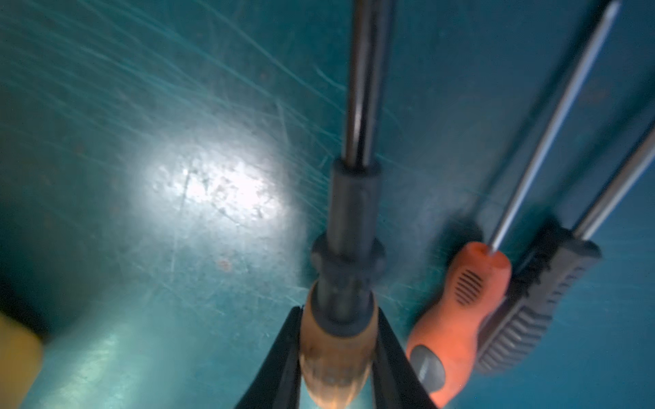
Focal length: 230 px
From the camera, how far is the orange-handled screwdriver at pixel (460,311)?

86 millimeters

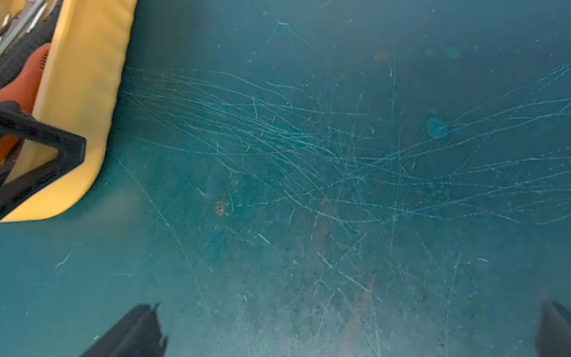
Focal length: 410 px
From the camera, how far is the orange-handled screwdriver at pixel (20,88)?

273 millimeters

